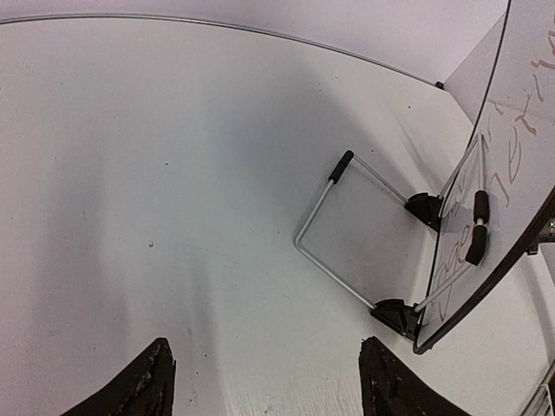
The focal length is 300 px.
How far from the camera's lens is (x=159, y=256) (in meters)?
0.211

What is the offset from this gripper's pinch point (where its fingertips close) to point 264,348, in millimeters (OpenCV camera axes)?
(-5, 57, 108)

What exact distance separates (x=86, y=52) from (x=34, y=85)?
8.5 centimetres

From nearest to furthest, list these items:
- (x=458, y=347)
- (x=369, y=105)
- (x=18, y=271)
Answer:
1. (x=18, y=271)
2. (x=458, y=347)
3. (x=369, y=105)

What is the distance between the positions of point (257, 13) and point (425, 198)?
425 mm

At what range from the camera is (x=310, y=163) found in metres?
0.320

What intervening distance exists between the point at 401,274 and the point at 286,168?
6.52 inches

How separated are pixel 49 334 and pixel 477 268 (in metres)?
0.297

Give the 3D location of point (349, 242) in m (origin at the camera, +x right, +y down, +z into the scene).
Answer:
(0.078, 0.039, 0.282)

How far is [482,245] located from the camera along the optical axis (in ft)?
0.540

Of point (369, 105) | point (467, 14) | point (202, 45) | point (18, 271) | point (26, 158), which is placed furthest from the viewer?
point (467, 14)

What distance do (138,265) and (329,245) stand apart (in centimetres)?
16.9

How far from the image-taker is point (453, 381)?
236 mm

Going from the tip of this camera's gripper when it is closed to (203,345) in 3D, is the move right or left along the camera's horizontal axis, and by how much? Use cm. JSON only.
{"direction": "left", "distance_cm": 4.7}

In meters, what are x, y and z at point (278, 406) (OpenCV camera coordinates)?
(0.006, 0.149, 0.181)

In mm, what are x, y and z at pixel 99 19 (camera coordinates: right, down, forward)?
(-262, -281, 340)

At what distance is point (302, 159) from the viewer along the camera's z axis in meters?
0.319

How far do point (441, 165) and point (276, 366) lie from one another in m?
0.419

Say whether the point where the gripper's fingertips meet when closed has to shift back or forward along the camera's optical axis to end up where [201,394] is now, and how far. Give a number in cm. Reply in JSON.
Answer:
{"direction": "forward", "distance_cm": 7.6}

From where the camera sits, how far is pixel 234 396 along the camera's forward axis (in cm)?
17.6

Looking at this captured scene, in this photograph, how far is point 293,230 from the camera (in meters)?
0.266

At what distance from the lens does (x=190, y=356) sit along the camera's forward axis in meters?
0.181

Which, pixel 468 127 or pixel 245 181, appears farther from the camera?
pixel 468 127

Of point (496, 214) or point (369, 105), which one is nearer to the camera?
point (496, 214)

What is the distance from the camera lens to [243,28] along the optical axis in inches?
18.65

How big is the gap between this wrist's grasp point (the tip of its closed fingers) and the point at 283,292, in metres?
0.140
